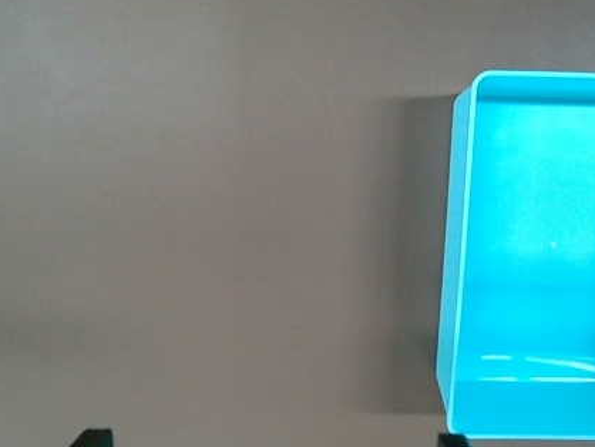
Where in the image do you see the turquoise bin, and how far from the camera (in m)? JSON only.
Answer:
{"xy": [463, 258], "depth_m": 0.465}

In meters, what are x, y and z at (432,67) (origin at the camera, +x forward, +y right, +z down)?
(0.533, 0.130, -0.150)

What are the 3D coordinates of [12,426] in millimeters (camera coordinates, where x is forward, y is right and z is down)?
(608, -316, 225)

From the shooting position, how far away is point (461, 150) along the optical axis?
0.493 metres

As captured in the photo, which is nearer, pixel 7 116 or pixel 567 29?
pixel 567 29

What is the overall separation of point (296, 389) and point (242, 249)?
0.163 m

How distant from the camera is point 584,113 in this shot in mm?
533

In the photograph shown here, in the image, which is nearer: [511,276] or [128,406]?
[511,276]

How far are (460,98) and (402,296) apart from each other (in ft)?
0.673

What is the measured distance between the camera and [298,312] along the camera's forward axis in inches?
22.64

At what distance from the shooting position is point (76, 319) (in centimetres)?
58.6

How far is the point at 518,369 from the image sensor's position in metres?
0.574

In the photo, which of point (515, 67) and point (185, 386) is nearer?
point (515, 67)

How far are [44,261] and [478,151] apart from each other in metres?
0.457

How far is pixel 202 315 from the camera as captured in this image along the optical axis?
579 mm

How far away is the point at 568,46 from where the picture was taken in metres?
0.525

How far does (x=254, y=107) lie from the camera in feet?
1.791

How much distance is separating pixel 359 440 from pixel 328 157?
0.310 m
